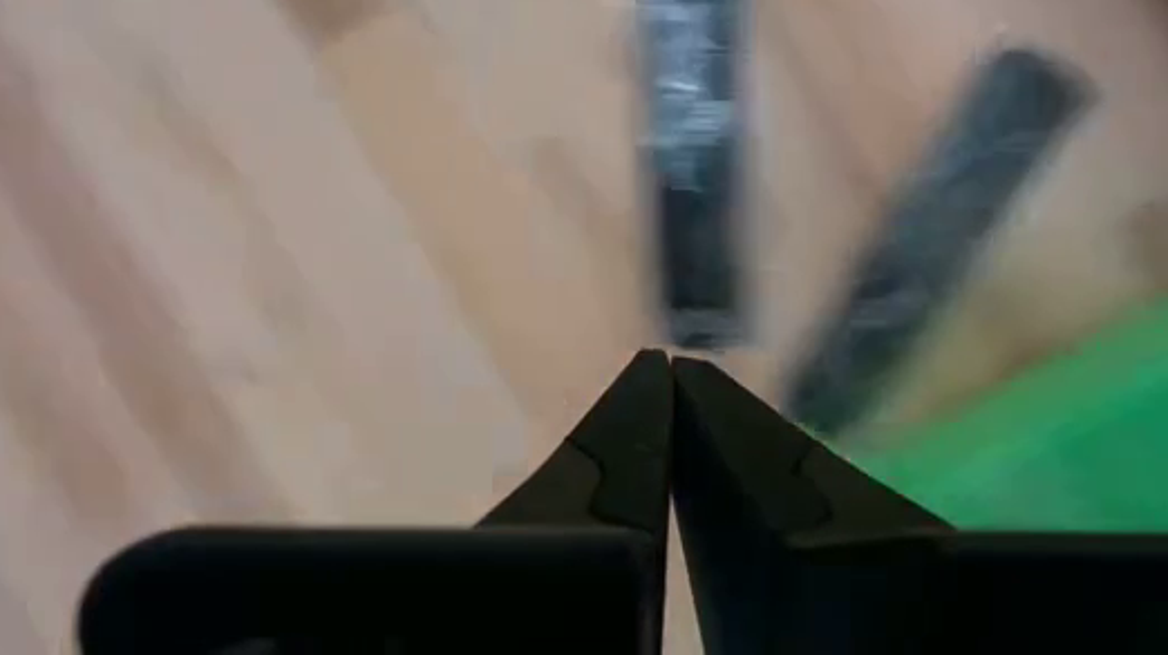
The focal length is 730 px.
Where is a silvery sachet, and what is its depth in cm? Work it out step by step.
Pixel: (688, 119)
Endpoints: (643, 136), (743, 136)
Size in pixels = 743 - 643 = 100 px
True size ≈ 3.0 cm
Depth = focal length * true size / size in pixels = 730 * 3.0 / 100 = 21.9 cm
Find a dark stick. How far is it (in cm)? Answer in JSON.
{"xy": [925, 233], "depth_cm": 21.0}
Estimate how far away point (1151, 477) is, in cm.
20.9
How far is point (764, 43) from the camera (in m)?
0.214
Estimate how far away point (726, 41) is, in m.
0.215
